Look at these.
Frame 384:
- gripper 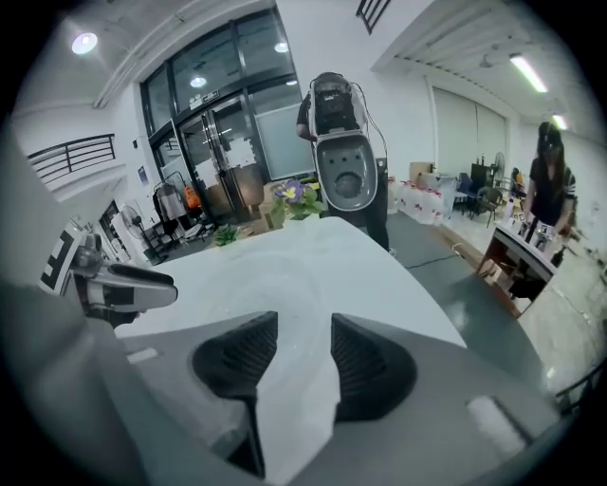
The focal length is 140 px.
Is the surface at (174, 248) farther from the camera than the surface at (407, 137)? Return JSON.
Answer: {"estimate": true}
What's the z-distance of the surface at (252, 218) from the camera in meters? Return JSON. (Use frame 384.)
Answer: {"estimate_m": 3.03}
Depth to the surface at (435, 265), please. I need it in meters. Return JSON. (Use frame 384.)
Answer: {"estimate_m": 1.13}
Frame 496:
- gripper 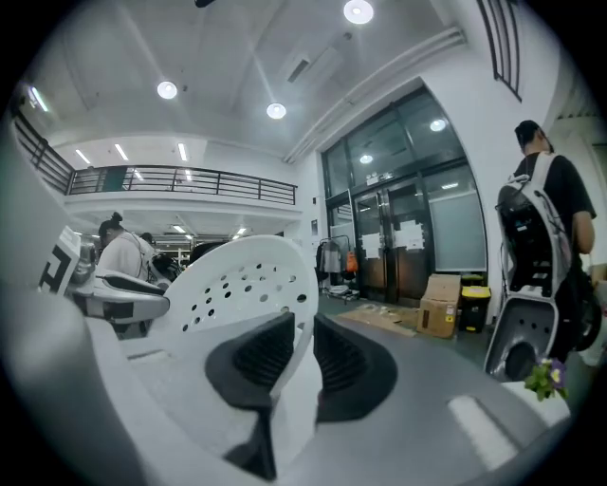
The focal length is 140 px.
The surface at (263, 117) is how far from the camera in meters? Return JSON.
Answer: {"estimate_m": 3.12}
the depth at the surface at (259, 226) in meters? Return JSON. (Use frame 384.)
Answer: {"estimate_m": 2.59}
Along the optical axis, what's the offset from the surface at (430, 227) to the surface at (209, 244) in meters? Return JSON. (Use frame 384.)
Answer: {"estimate_m": 0.80}
